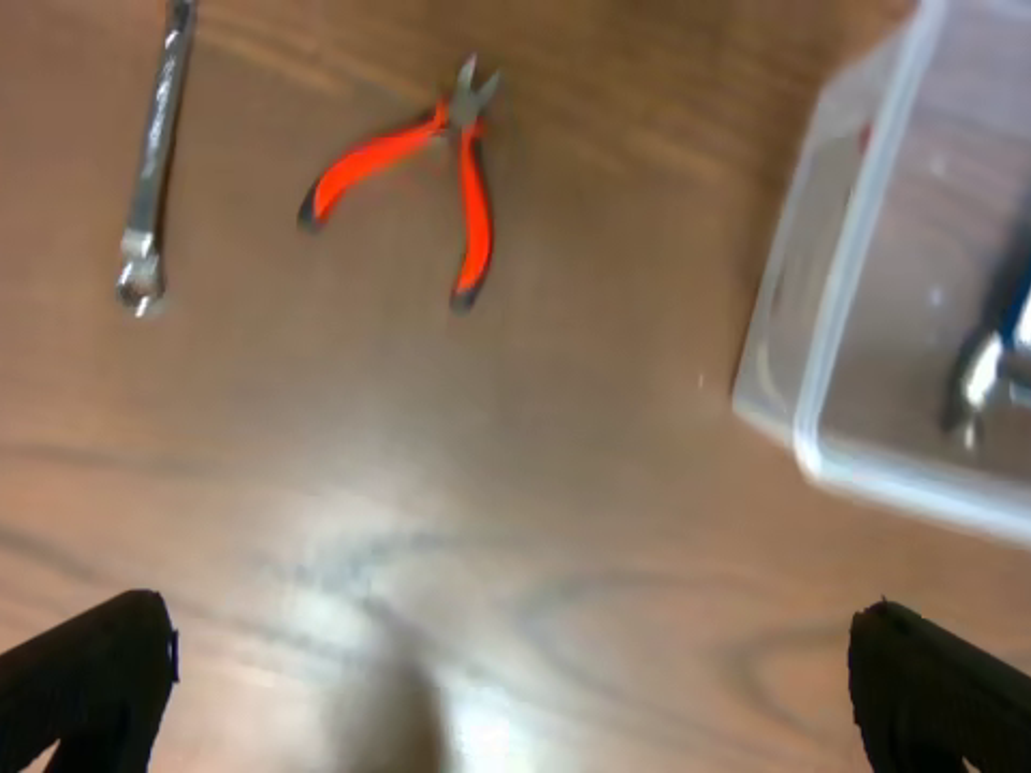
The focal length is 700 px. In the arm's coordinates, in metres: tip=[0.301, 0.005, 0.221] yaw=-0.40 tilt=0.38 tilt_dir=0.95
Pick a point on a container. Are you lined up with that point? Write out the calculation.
Container: at (832, 323)
Going straight down, the gripper lands at: (469, 415)
Offset right in the image ≈ 0.120 m
Offset up in the image ≈ 0.044 m
Image right, in the arm's axes = (cos(yaw), sin(yaw)) = (cos(-0.40), sin(-0.40)) = (0.921, -0.389)
Image up, in the arm's axes = (-sin(yaw), cos(yaw)) = (0.389, 0.921)
Move = offset right * image right + offset up * image up = 0.120 * (0.921, -0.389) + 0.044 * (0.389, 0.921) = (0.128, -0.006) m
Target = tip + move = (0.301, 0.005) + (0.128, -0.006) = (0.429, -0.001) m
Distance to move = sqrt(0.128^2 + (-0.006)^2) = 0.128 m
Lined up (within 0.02 m)? 0.128 >= 0.02, so no
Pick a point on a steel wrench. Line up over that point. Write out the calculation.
Steel wrench: at (155, 151)
Going straight down, the gripper lands at: (469, 415)
Offset right in the image ≈ -0.139 m
Offset up in the image ≈ 0.117 m
Image right, in the arm's axes = (cos(yaw), sin(yaw)) = (cos(-0.40), sin(-0.40)) = (0.921, -0.389)
Image up, in the arm's axes = (-sin(yaw), cos(yaw)) = (0.389, 0.921)
Move = offset right * image right + offset up * image up = -0.139 * (0.921, -0.389) + 0.117 * (0.389, 0.921) = (-0.083, 0.162) m
Target = tip + move = (0.301, 0.005) + (-0.083, 0.162) = (0.218, 0.167) m
Distance to move = sqrt((-0.083)^2 + 0.162^2) = 0.182 m
Already lined up (within 0.02 m)? 0.182 >= 0.02, so no
